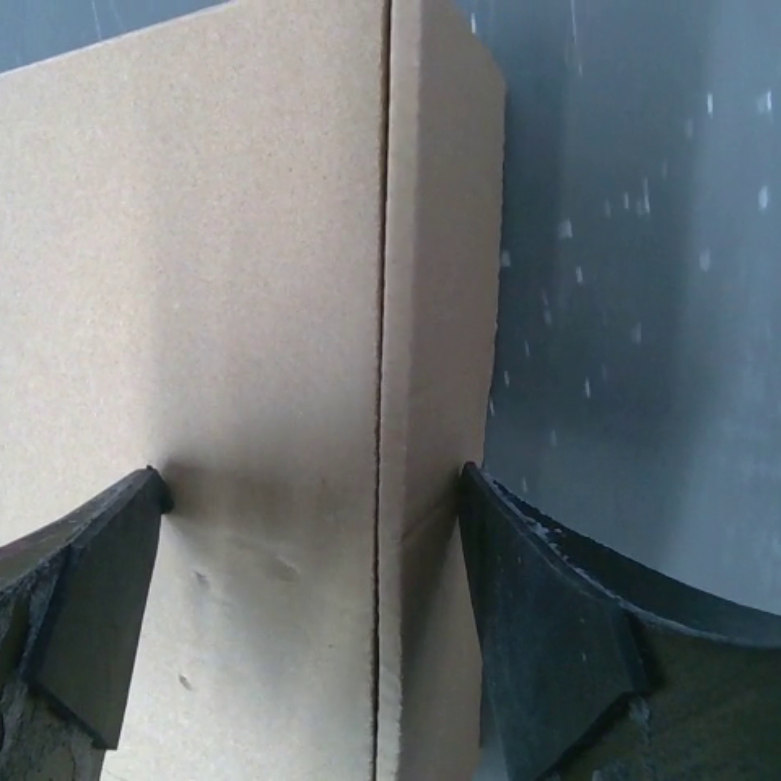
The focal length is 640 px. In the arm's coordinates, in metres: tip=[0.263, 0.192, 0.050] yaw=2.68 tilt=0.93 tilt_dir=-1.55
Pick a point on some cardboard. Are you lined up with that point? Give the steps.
Cardboard: pixel (192, 244)
Spot straight below the gripper: (312, 482)
Offset right in the image ≈ -0.015 m
Offset up in the image ≈ 0.053 m
Image right, in the arm's axes = (cos(yaw), sin(yaw)) = (cos(2.68), sin(2.68)) = (-0.895, 0.445)
Image up, in the arm's axes = (-sin(yaw), cos(yaw)) = (-0.445, -0.895)
Move = offset right * image right + offset up * image up = -0.015 * (-0.895, 0.445) + 0.053 * (-0.445, -0.895) = (-0.010, -0.054) m
Goal = tip + move = (0.263, 0.192) + (-0.010, -0.054) = (0.253, 0.138) m
Distance to move = sqrt((-0.010)^2 + (-0.054)^2) = 0.055 m
Lined up (within 0.02 m)? 0.055 >= 0.02, so no
